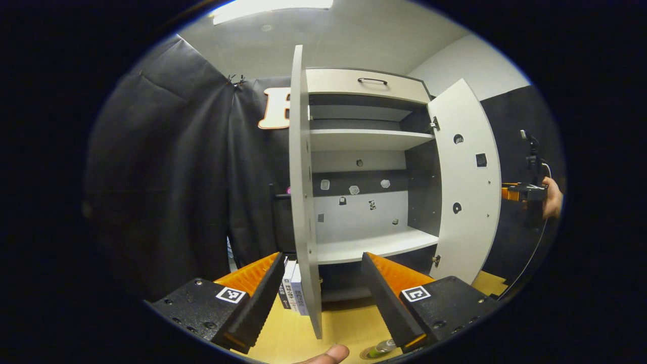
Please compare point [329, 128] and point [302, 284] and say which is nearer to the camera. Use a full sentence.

Looking at point [329, 128] and point [302, 284], the camera sits closer to point [302, 284].

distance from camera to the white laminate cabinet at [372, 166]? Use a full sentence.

From where the picture was taken, the white laminate cabinet at [372, 166] is about 29.0 inches away.

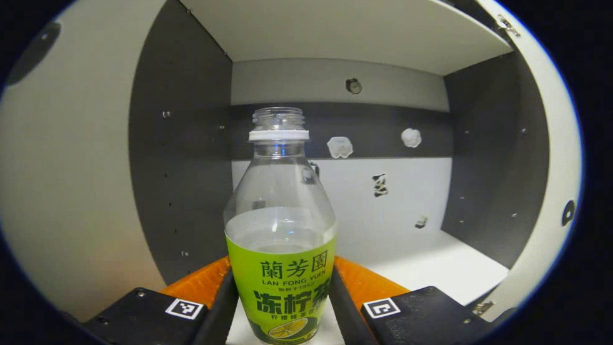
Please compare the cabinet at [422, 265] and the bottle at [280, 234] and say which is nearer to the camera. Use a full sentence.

Looking at the cabinet at [422, 265] and the bottle at [280, 234], the camera sits closer to the bottle.

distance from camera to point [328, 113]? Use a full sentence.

From where the picture was taken, point [328, 113] is about 13.8 inches away.

